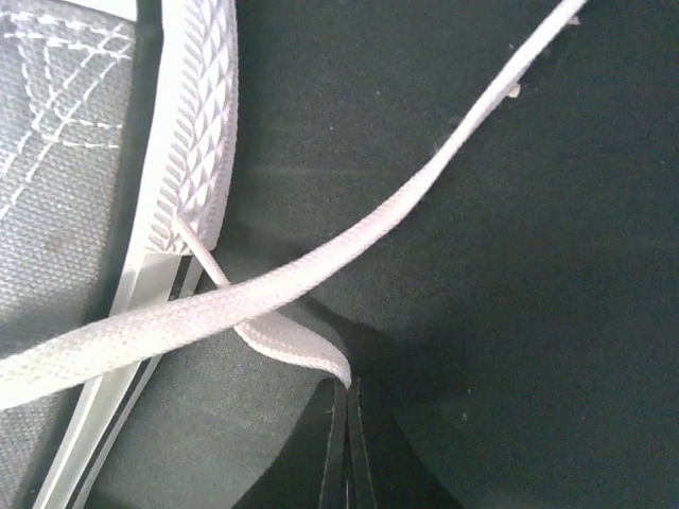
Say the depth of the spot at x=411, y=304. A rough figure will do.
9 centimeters.

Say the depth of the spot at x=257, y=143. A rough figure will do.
10 centimeters.

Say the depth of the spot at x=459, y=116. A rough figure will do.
9 centimeters.

